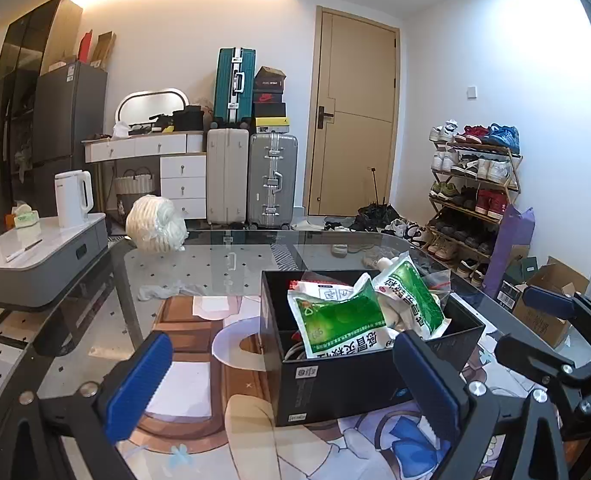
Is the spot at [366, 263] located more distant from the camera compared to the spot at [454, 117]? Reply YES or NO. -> NO
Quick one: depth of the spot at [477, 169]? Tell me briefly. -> 1.30 m from the camera.
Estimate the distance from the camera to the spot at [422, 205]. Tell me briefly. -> It's roughly 2.22 m from the lens.
